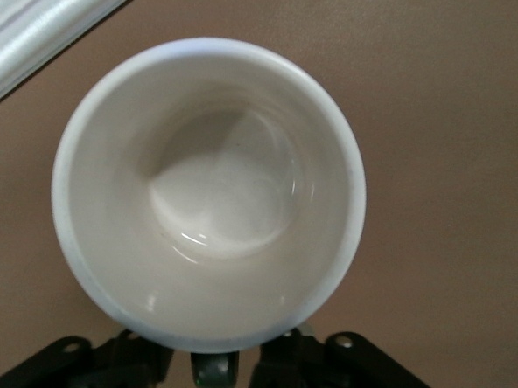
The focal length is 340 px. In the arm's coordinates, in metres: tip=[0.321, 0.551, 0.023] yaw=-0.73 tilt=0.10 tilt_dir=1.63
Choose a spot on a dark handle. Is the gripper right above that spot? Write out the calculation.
Dark handle: at (217, 367)
Going straight down, the gripper lands at: (217, 302)
Gap right in the image ~ 0.006 m
Gap up in the image ~ 0.002 m
Image right, in the arm's axes = (cos(yaw), sin(yaw)) = (cos(-0.73), sin(-0.73)) = (0.745, -0.667)
Image up, in the arm's axes = (-sin(yaw), cos(yaw)) = (0.667, 0.745)
Move = gap right * image right + gap up * image up = 0.006 * (0.745, -0.667) + 0.002 * (0.667, 0.745) = (0.006, -0.003) m
Goal = tip + move = (0.321, 0.551) + (0.006, -0.003) = (0.327, 0.548) m
Length of the move = sqrt(0.006**2 + (-0.003)**2) = 0.007 m
Lined up (within 0.02 m)? 0.007 < 0.02, so yes
